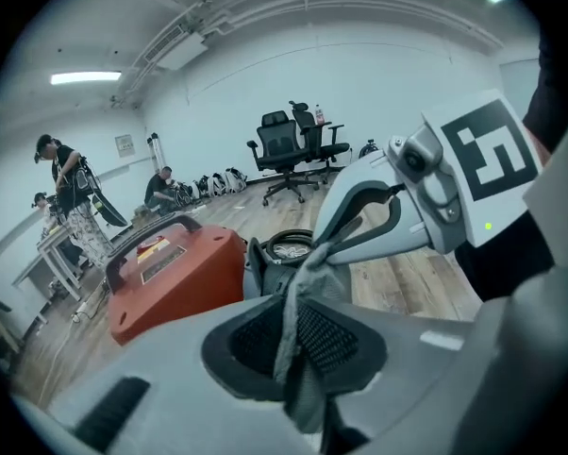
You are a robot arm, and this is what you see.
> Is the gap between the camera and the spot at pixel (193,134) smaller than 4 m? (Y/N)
Y
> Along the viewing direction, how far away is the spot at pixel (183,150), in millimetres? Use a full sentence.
In camera coordinates, the spot at pixel (183,150) has a depth of 2816 mm.
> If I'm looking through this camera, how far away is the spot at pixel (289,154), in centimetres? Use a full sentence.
In camera coordinates, the spot at pixel (289,154) has a depth of 132.1 cm.
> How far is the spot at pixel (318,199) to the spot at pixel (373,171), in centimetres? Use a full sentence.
As the crow flies, the spot at pixel (318,199) to the spot at pixel (373,171) is 137.3 cm.
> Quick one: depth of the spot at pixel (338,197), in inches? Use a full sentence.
Along the camera's viewing axis, the spot at pixel (338,197) is 5.1 in out.
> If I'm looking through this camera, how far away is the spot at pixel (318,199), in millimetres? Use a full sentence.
Measured from the camera, the spot at pixel (318,199) is 1433 mm away.
